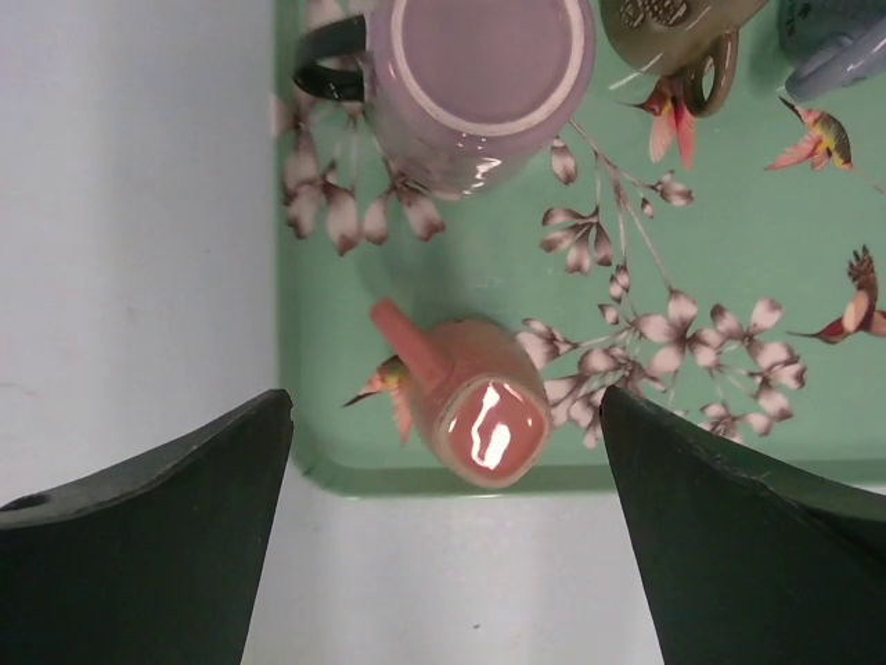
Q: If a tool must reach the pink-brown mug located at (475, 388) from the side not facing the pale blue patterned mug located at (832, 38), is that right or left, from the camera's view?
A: left
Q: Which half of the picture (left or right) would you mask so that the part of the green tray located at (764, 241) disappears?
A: right
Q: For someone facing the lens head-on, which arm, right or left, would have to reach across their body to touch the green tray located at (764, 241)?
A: right
